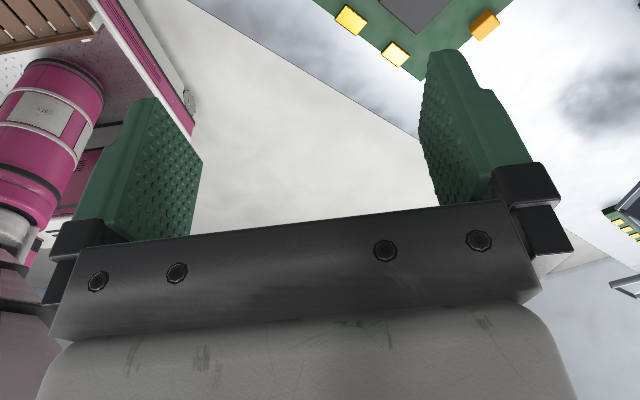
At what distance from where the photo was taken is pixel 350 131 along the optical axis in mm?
1749

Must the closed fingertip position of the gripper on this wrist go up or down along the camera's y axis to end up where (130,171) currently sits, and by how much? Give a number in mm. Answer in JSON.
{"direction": "down", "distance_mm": 24}

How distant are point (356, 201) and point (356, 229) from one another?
89.94 inches

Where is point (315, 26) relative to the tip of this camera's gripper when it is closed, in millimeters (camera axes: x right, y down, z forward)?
(3, -186, 283)

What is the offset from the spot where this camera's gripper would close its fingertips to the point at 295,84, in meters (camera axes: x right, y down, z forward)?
(-0.103, -0.494, 1.356)

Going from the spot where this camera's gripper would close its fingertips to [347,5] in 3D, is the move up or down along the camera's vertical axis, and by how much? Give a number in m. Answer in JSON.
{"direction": "up", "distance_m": 0.188}

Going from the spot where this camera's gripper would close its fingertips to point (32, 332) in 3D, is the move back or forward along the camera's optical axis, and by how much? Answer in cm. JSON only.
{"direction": "forward", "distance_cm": 14.7}

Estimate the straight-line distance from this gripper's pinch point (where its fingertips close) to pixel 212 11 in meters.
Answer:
0.347

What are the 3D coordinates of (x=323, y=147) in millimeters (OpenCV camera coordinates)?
(20, -298, 1845)

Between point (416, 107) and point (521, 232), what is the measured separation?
49.8 centimetres

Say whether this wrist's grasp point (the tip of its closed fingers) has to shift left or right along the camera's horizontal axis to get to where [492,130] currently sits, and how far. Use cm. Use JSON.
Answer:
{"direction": "right", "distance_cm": 5.3}

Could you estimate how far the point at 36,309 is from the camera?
1.084 ft

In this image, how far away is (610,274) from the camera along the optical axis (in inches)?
135.77

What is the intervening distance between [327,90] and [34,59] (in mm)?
1071

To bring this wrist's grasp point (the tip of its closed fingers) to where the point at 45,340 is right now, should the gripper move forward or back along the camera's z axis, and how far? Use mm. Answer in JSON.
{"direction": "forward", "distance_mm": 136}

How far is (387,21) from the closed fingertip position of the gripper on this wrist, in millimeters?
333

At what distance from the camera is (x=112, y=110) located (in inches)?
49.07

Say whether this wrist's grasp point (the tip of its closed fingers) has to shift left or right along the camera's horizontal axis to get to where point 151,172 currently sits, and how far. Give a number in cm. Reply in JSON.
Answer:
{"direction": "left", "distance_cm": 4.7}

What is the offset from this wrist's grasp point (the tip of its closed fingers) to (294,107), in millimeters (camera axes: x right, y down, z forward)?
(-117, -421, 1467)

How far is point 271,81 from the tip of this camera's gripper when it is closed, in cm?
144.3
